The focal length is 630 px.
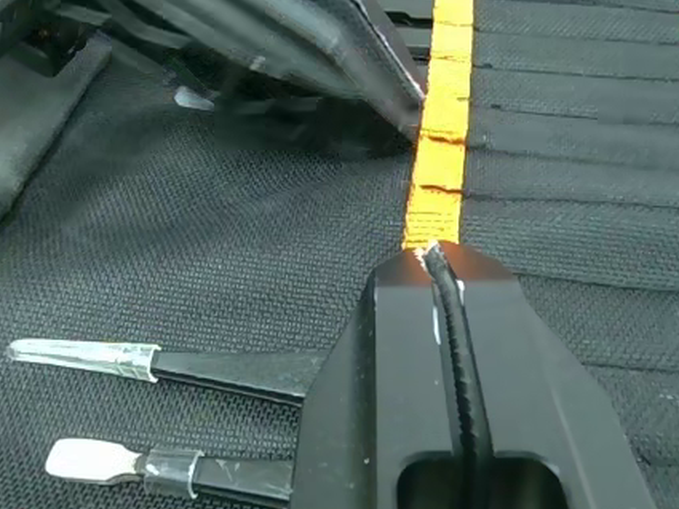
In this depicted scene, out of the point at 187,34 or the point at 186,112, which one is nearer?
the point at 187,34

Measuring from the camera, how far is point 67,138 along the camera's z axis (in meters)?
0.142

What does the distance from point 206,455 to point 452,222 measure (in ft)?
0.190

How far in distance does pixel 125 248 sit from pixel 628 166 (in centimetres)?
9.9

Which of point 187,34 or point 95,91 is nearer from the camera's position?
point 187,34

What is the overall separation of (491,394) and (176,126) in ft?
0.337

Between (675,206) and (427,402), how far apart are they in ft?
0.250

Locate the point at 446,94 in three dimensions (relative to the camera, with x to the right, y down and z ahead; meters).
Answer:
(0.023, -0.035, 0.135)

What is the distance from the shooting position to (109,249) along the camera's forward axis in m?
0.121

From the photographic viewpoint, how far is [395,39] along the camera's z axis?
0.129 meters

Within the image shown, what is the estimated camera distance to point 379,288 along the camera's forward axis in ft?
0.285

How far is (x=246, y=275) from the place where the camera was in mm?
114

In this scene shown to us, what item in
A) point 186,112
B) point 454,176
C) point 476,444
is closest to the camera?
point 476,444

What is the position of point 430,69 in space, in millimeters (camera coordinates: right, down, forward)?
(21, -43, 141)

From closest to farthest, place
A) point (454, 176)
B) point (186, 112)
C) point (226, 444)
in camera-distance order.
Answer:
point (226, 444) < point (454, 176) < point (186, 112)

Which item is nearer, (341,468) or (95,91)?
(341,468)

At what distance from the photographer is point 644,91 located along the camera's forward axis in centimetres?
13.3

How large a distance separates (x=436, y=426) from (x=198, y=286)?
0.210 feet

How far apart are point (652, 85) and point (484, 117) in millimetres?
40

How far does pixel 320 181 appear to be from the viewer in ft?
0.417

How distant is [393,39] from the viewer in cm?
12.8

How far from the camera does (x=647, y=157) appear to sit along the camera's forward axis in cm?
12.1

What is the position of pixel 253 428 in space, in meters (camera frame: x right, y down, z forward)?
(-0.013, 0.026, 0.097)
